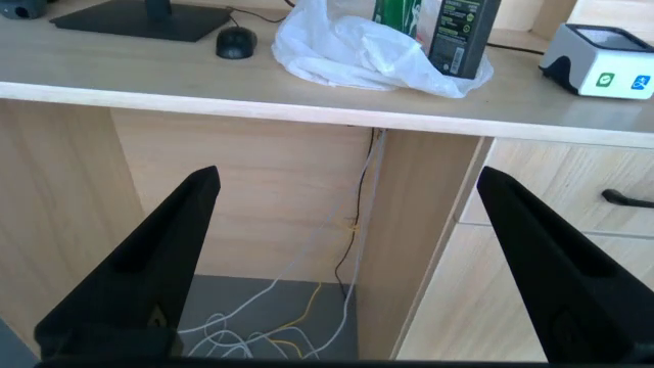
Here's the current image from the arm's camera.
Prompt: For this photo, is point (544, 85) or point (629, 343) closer to the camera?
Response: Point (629, 343)

Prompt: Which lies at a shorter distance from the camera: point (521, 216) or point (356, 118)?
Response: Point (521, 216)

Prompt: Compute the depth of point (305, 329) in camera coordinates. Use cm.
Response: 110 centimetres

Prompt: How far is point (412, 244) to point (305, 329)? Use cm.
Response: 64 centimetres

Prompt: Need to know the nearer one: point (412, 244) or point (317, 245).
Response: Point (412, 244)

